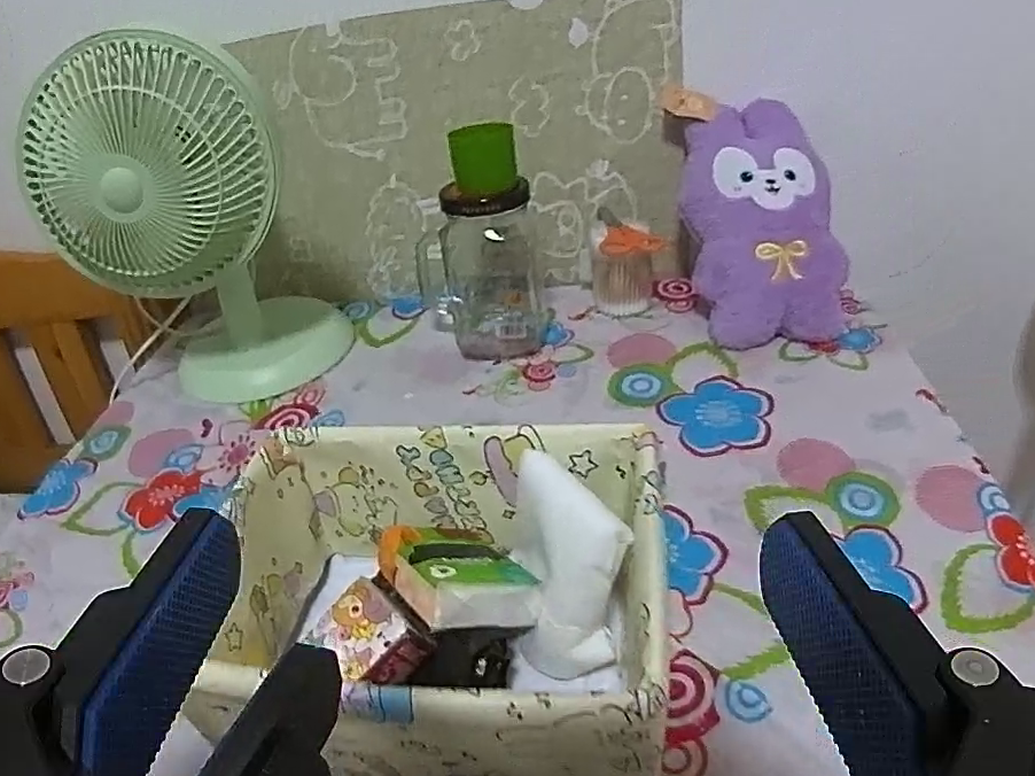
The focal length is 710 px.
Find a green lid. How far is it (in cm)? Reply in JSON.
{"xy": [481, 147], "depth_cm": 52.1}
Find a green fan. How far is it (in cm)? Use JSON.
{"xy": [149, 162], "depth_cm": 43.7}
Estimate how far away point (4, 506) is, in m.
0.602
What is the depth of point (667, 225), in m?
0.674
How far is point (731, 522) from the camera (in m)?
0.387
